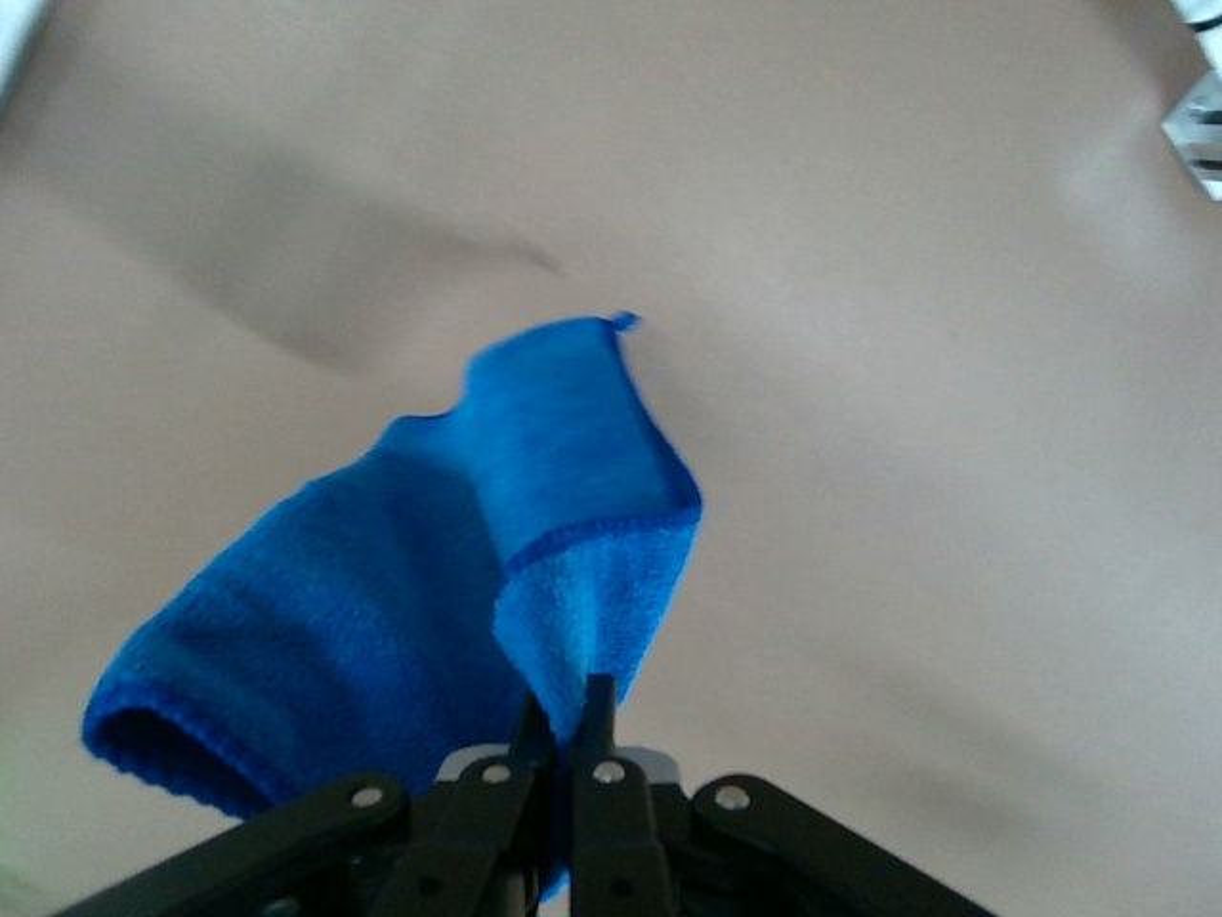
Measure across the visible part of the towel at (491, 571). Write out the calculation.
True size ≈ 15.5 cm
Edges: (191, 796), (665, 441)
Apparent size = sqrt((665 - 191)^2 + (796 - 441)^2) = 592 px
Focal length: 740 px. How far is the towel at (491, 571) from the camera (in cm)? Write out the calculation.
Distance from the camera = focal length * true size / apparent size = 740 * 15.5 / 592 = 19.4 cm
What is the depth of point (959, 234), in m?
0.490
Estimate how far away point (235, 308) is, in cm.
42.5
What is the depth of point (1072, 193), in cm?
49.2
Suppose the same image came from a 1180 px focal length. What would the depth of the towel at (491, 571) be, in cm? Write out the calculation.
Distance from the camera = focal length * true size / apparent size = 1180 * 15.5 / 592 = 30.9 cm
